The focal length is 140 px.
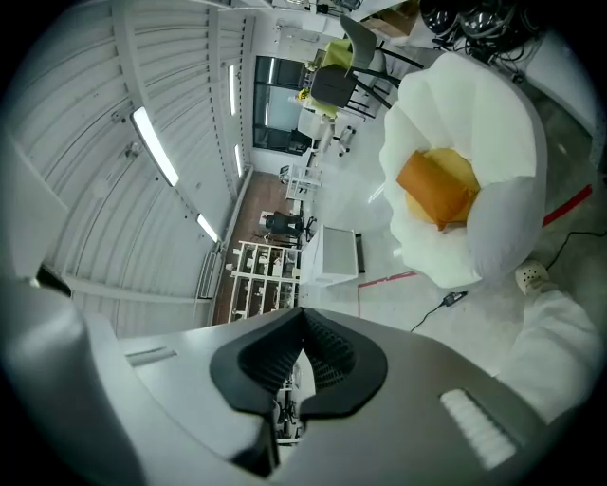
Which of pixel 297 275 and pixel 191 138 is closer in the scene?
pixel 191 138

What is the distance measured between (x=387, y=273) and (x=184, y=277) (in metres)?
3.835

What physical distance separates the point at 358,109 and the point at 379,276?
1.766 m

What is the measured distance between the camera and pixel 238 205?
5.028 metres

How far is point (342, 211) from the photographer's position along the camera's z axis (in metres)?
2.013

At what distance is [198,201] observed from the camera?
2958mm

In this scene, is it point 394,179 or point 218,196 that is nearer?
point 394,179

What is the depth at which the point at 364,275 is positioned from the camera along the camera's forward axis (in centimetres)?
128.0

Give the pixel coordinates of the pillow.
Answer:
[437, 186]

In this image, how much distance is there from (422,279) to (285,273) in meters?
3.898

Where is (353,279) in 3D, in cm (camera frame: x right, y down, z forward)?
(53.9, 44.4, 146.5)

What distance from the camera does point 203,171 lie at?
2849mm

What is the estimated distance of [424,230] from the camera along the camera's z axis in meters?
0.520

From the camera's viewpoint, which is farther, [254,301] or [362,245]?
[254,301]

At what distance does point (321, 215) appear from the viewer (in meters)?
3.000

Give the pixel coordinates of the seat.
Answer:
[492,124]

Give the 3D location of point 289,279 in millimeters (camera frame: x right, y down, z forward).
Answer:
(-402, 1220, 4135)

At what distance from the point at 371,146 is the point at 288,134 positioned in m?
4.681

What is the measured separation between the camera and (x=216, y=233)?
4206mm
